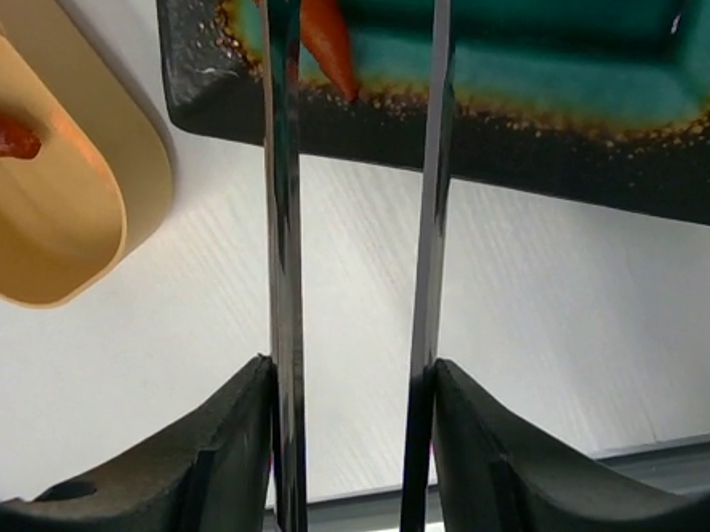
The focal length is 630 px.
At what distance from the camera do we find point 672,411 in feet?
0.835

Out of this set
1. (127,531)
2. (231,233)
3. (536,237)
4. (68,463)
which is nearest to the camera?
(127,531)

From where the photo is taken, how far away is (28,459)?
0.398 metres

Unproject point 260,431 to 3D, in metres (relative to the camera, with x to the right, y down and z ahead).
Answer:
(-0.019, 0.033, 0.124)

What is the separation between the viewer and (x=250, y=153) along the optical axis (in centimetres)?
25.3

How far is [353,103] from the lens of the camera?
211 mm

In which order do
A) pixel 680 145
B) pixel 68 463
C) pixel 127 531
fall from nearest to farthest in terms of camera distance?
pixel 127 531, pixel 680 145, pixel 68 463

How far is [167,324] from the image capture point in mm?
310

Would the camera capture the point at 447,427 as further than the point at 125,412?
No

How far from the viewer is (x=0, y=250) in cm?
28.2

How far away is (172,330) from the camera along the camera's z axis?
311mm

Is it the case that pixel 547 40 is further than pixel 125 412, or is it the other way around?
pixel 125 412

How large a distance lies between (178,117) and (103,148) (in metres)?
0.029

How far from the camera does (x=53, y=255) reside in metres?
0.292

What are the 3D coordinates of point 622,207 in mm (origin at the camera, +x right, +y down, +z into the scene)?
(83, -18, 195)

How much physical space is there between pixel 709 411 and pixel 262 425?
0.676 feet

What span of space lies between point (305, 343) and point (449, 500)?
0.577ft

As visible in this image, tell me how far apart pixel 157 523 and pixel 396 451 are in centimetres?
25.5

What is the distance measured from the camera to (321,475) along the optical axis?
33.0 centimetres

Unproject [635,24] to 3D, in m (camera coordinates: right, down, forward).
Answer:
(0.083, -0.071, 0.186)

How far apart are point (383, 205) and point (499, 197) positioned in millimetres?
45

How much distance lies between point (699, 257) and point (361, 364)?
0.476 feet

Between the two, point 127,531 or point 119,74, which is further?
point 119,74
